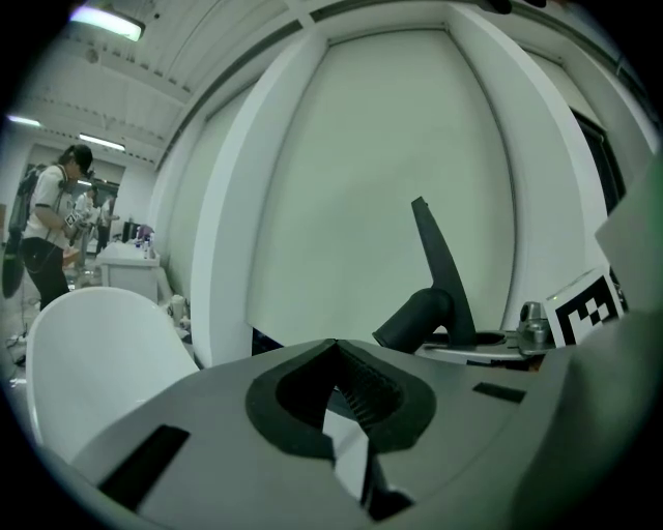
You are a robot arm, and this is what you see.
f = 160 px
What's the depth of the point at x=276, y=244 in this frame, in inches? 22.2 in.
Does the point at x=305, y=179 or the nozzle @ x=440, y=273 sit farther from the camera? The point at x=305, y=179.
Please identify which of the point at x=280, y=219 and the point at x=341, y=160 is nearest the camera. The point at x=341, y=160.
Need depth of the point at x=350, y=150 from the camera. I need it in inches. 17.6 in.
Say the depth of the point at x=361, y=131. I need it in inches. 17.0 in.
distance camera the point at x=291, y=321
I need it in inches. 20.5 in.
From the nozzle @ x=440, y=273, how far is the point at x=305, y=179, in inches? 21.0 in.
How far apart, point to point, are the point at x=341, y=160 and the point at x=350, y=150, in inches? 1.9 in.
